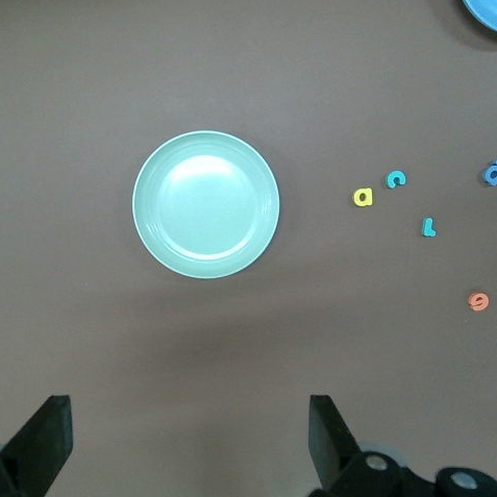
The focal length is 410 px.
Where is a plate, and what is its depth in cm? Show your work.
Pixel: (205, 195)
Endpoints: (205, 130), (205, 277)
Apparent span = 277 − 130 = 147 px
True span ≈ 19.7 cm
Distance from the camera = focal length × true span ÷ apparent span = 410 × 19.7 ÷ 147 = 54.9 cm
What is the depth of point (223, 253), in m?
0.571
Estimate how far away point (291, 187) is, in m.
0.563
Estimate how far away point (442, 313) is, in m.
0.588
